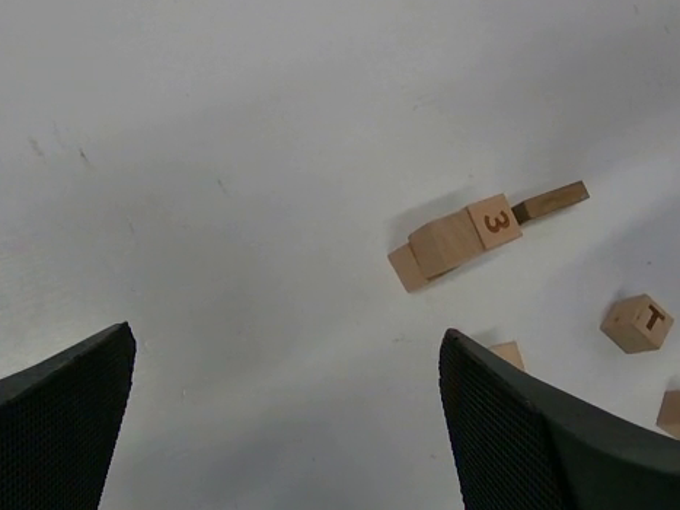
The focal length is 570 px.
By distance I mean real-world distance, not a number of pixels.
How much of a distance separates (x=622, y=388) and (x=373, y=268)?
21.1 cm

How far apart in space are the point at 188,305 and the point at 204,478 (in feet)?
0.332

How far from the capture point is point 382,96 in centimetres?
43.0

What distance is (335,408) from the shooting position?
355 millimetres

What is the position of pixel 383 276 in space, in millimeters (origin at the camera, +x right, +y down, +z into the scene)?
(29, 15, 390)

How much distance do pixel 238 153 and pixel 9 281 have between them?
16.1cm

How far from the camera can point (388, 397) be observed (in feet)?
1.208

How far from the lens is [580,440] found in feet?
0.256

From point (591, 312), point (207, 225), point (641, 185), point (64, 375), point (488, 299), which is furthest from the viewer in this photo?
point (641, 185)

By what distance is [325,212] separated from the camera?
38.9 cm

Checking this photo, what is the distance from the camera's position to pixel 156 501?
306 mm

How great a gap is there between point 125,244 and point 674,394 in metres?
0.405

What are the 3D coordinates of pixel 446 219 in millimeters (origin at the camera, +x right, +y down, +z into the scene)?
(64, -21, 349)

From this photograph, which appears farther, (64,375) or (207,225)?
(207,225)

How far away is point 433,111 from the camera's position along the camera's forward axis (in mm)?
443

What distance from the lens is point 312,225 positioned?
38.3 cm

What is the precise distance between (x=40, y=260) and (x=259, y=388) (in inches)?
5.89

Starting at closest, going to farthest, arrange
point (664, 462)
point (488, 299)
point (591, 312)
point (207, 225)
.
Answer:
point (664, 462), point (207, 225), point (488, 299), point (591, 312)

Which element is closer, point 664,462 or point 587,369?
point 664,462

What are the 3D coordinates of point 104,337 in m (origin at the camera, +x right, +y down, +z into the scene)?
(-0.056, 0.019, 0.130)

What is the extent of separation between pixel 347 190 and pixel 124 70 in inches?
6.62

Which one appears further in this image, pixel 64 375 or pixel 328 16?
pixel 328 16

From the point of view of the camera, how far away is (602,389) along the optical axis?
42.4cm
